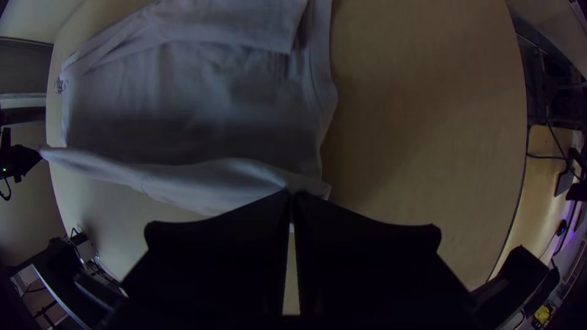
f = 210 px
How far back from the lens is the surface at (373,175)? roughly 20.4 centimetres
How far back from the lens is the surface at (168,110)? roughly 22.4 centimetres
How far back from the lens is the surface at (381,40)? roughly 18.9 centimetres
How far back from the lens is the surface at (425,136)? roughly 19.2 centimetres
